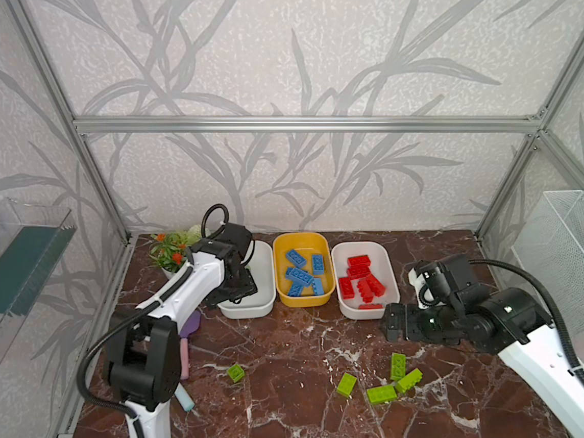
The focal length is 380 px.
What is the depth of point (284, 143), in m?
1.031
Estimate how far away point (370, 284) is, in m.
1.062
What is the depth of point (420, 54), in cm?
85.8
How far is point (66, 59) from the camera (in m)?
0.850
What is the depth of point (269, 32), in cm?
82.1
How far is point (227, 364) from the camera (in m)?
0.937
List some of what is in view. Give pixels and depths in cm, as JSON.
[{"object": "small green lego brick", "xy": [347, 383], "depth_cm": 90.1}]
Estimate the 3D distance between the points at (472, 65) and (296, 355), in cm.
81.0
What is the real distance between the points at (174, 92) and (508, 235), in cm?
103.9
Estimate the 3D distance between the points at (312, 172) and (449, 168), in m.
0.399
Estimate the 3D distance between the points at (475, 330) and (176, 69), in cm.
83.6
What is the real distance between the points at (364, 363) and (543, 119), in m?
0.755
